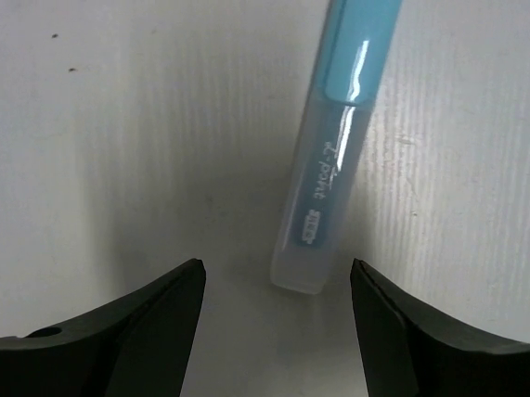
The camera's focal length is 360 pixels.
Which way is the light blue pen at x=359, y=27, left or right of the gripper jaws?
right
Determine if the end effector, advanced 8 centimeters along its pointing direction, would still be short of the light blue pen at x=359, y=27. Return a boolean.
false
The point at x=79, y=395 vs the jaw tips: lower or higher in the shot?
lower
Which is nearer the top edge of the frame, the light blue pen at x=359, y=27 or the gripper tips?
the light blue pen at x=359, y=27
